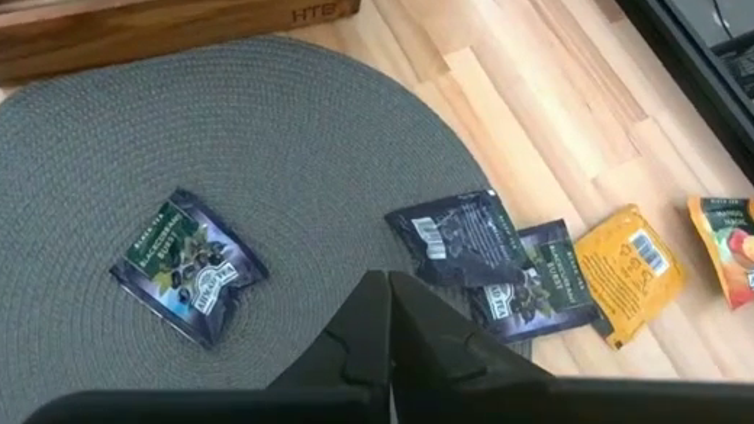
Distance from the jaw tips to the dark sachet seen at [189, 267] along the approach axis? Around 13.7 cm to go.
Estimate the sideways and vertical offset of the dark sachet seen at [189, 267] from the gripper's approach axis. It's 9.6 cm left and 6.5 cm down.
